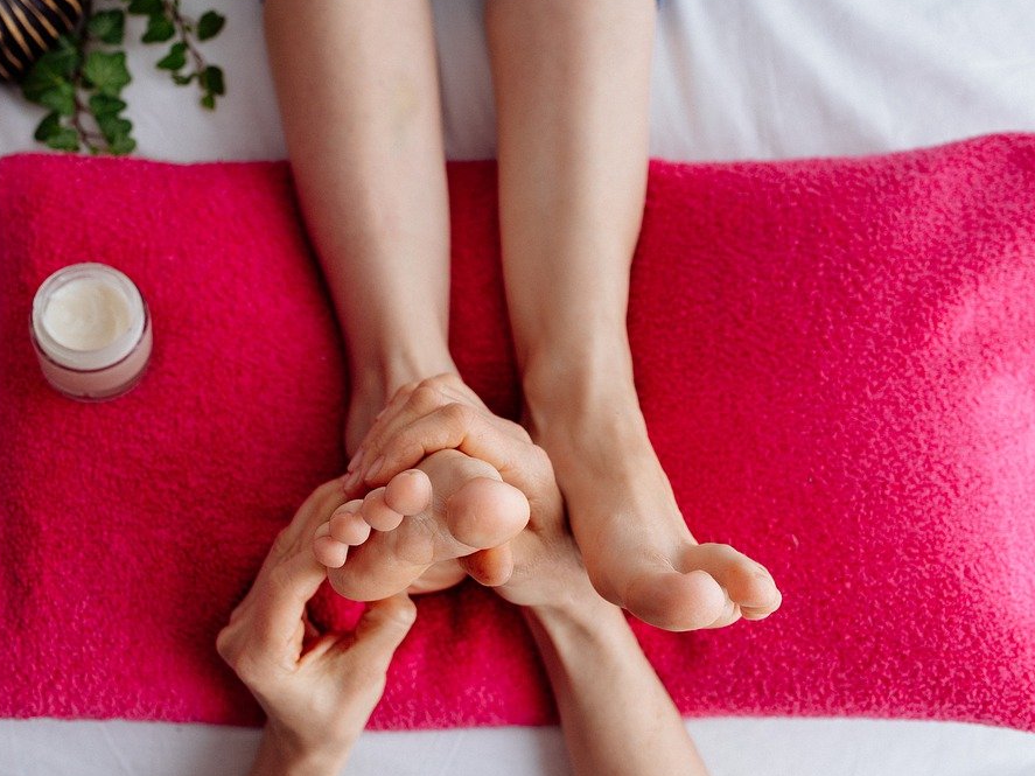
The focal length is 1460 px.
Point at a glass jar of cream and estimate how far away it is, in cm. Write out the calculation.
Location: (91, 330)
Edges: (76, 265), (106, 398)
Size in the image = √((106 − 76)² + (398 − 265)²) = 136 px
Real size ≈ 7.0 cm
Distance = focal length × real size / size in the image = 1460 × 7.0 / 136 = 75.1 cm
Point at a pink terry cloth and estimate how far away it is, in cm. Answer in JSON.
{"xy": [753, 405], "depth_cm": 76.4}
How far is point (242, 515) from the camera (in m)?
0.767
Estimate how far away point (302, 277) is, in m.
0.808
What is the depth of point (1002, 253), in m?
0.778
